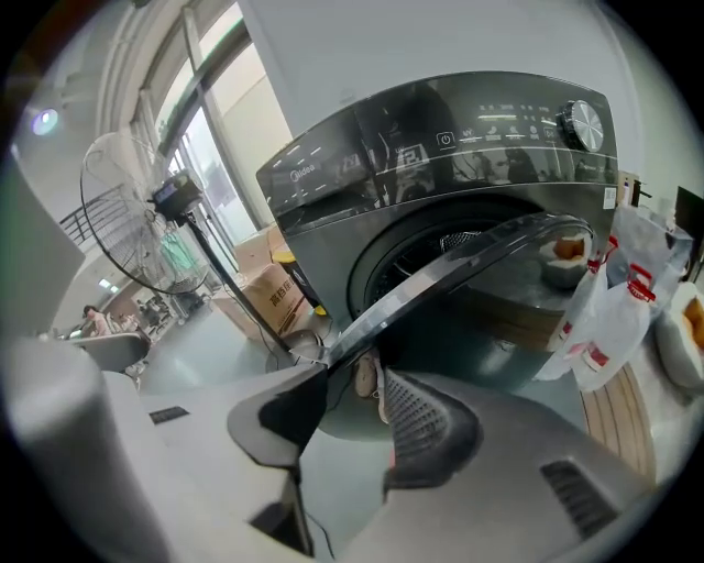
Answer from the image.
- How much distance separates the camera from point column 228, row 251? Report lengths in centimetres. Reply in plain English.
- Seen from the camera, point column 228, row 251 lies at a depth of 216.0 centimetres.
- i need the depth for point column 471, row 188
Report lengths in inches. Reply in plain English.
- The depth of point column 471, row 188 is 6.4 inches.
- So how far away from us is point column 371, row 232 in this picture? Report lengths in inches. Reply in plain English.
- Relative to the camera, point column 371, row 232 sits at a depth of 9.8 inches.
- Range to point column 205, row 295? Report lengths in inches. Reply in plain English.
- In this image, the depth of point column 205, row 295 is roughly 113.8 inches.
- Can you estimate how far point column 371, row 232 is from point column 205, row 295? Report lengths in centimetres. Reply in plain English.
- The straight-line distance between point column 205, row 295 and point column 371, row 232 is 424.8 centimetres.
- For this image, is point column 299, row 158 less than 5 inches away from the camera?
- nope
